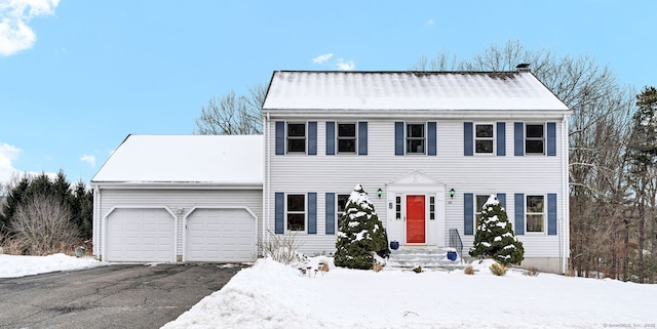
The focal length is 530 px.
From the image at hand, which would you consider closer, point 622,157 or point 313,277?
point 313,277

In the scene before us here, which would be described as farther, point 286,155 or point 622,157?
point 622,157

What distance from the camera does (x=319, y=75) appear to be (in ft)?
74.1

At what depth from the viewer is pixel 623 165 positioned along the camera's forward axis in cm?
2794

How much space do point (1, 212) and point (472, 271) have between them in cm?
2252

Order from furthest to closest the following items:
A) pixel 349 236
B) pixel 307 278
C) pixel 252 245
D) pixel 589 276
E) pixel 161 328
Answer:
pixel 589 276 → pixel 252 245 → pixel 349 236 → pixel 307 278 → pixel 161 328

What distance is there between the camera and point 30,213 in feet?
75.0

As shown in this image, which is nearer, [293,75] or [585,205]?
[293,75]

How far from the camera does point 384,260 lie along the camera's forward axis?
1697 cm

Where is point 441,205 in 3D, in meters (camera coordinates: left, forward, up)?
(-3.88, 18.30, -1.41)

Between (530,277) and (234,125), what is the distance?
23492 millimetres

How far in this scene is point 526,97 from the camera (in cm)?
1945

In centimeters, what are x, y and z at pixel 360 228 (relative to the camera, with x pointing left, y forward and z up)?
(-98, 1612, -192)

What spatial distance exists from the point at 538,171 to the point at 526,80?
15.6 feet

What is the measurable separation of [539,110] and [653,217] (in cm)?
1456

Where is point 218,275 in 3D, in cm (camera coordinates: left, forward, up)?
(313, 1516, -315)

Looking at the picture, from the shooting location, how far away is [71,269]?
55.1 feet

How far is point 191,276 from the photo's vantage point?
14.8 m

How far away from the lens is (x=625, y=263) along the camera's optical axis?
28562 mm

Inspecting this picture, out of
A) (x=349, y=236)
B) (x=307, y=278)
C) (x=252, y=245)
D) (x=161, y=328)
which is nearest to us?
(x=161, y=328)

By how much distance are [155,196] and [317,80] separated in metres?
7.82

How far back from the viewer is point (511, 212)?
18.5 meters

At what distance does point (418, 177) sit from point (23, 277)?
12.3 metres
